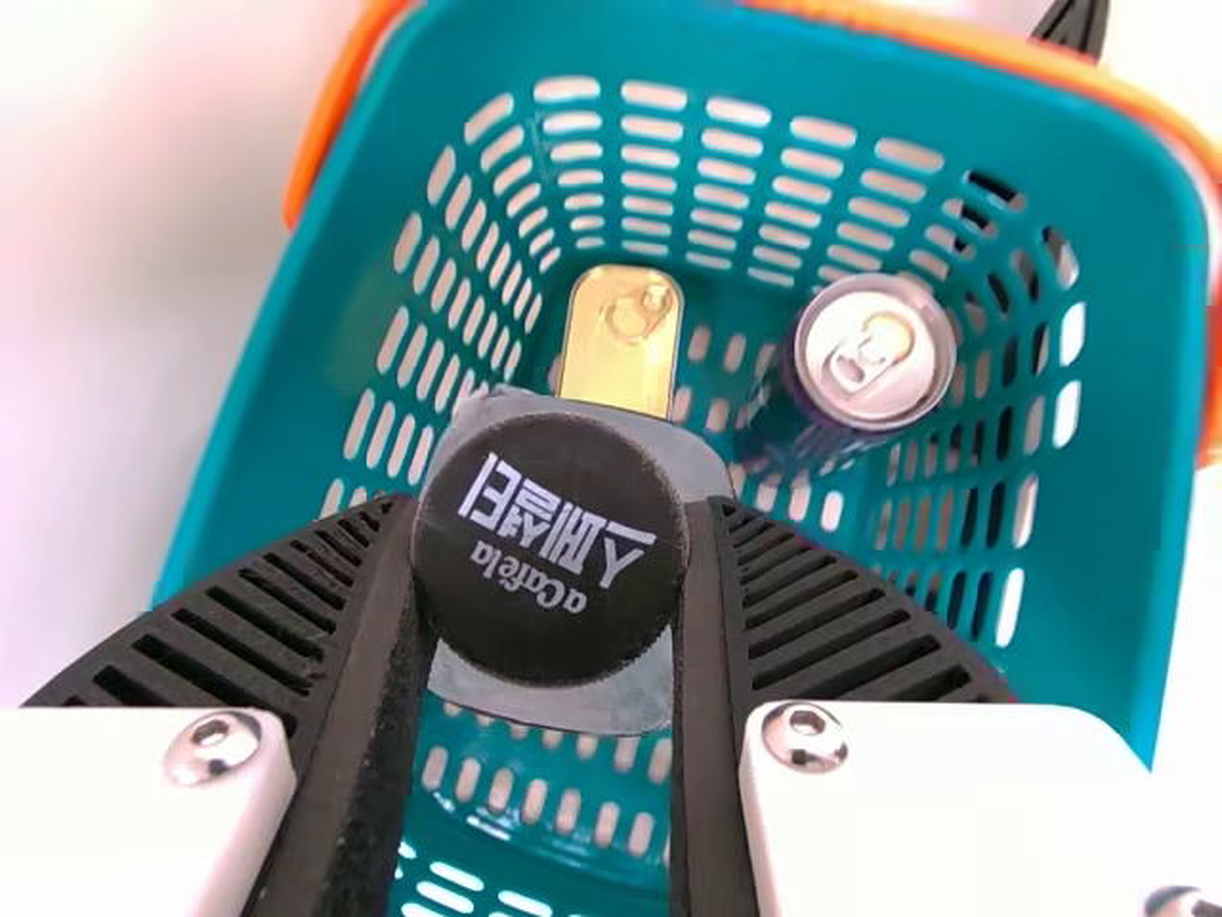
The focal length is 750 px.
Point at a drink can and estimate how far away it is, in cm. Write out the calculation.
Pixel: (863, 363)
Edge pixels: (783, 344), (908, 425)
Size in the image = sqrt((908 - 783)**2 + (425 - 344)**2) = 149 px
True size ~ 5.0 cm
Depth = focal length * true size / size in the image = 750 * 5.0 / 149 = 25.2 cm
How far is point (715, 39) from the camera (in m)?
0.261
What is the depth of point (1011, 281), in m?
0.292
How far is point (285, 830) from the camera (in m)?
0.066
